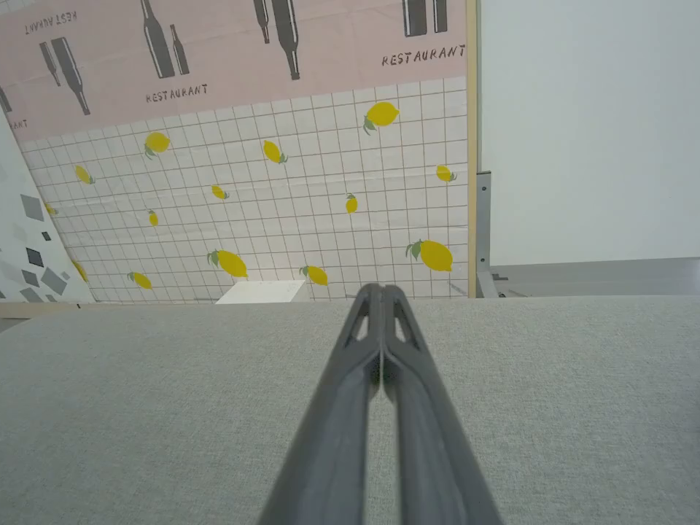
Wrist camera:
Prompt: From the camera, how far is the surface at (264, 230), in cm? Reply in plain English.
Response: Maybe 100.0 centimetres.

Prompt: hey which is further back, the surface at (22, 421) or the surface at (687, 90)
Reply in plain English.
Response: My answer is the surface at (687, 90).

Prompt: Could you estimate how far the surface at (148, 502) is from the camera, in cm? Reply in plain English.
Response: Roughly 22.3 centimetres.

